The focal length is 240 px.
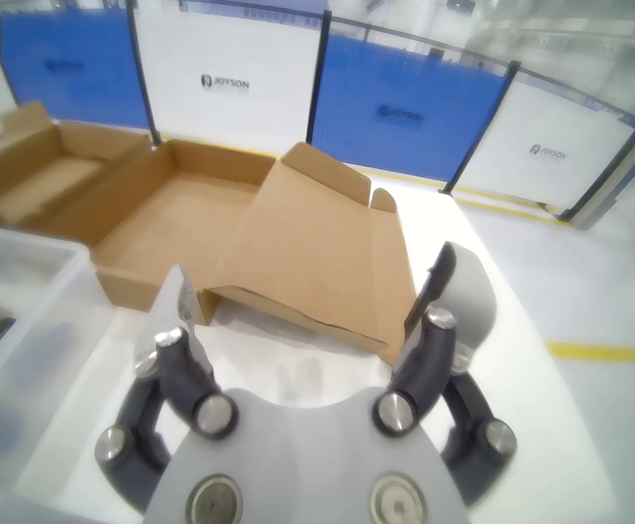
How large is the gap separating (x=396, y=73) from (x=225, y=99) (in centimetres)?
145.3

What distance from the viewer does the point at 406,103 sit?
201.0 cm

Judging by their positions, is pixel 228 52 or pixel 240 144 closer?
pixel 228 52

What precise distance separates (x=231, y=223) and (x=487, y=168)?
2930 mm

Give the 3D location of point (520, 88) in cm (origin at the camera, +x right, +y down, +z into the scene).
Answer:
(177.9, -140.0, 189.8)

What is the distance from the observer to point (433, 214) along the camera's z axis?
0.529 metres

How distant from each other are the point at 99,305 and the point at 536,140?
3282 mm

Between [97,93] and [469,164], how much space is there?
12.066 ft

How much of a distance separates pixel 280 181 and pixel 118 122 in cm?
287.5

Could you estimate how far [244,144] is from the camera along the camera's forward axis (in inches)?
92.12

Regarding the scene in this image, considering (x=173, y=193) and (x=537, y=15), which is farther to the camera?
(x=537, y=15)

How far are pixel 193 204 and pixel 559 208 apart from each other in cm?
396.5

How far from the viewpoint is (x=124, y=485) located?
56 millimetres

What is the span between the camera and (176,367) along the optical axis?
0.070 meters

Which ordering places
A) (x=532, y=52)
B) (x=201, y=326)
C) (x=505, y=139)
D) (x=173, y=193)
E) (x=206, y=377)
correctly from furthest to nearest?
(x=505, y=139)
(x=532, y=52)
(x=173, y=193)
(x=201, y=326)
(x=206, y=377)

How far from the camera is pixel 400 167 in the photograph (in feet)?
7.977

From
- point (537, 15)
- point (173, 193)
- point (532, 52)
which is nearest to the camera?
point (173, 193)

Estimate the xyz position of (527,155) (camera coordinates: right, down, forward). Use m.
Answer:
(2.169, -0.979, 2.292)

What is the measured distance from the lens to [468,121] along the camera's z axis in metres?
2.104

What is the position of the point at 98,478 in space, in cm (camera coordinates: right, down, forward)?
(-17.3, 18.2, 17.0)

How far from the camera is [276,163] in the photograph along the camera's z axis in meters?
0.440

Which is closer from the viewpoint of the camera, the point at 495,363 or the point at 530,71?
the point at 495,363

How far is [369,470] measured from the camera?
50 mm
